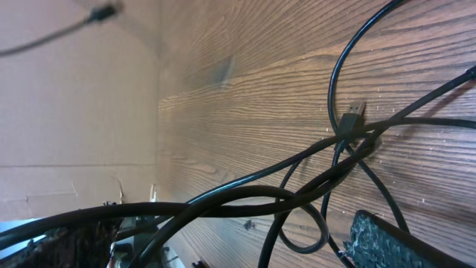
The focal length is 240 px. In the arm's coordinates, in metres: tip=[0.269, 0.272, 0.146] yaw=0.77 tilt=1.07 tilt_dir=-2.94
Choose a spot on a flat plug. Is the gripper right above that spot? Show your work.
Flat plug: at (355, 112)
Going straight down, the gripper lands at: (412, 187)
Gap right in the picture ≈ -0.043 m
Gap up in the picture ≈ 0.062 m
Picture right, in the arm's axes = (cos(yaw), sin(yaw)) = (cos(0.77), sin(0.77)) = (0.718, 0.696)
Picture up, in the arm's axes = (-sin(yaw), cos(yaw)) = (-0.696, 0.718)
Move = gap right · picture right + gap up · picture up = -0.043 · (0.718, 0.696) + 0.062 · (-0.696, 0.718) = (-0.074, 0.015) m
Target = tip + move = (0.269, 0.272) + (-0.074, 0.015) = (0.195, 0.287) m
Distance to move = √((-0.074)² + 0.015²) = 0.076 m
Lined up (within 0.02 m)? 0.076 ≥ 0.02, so no
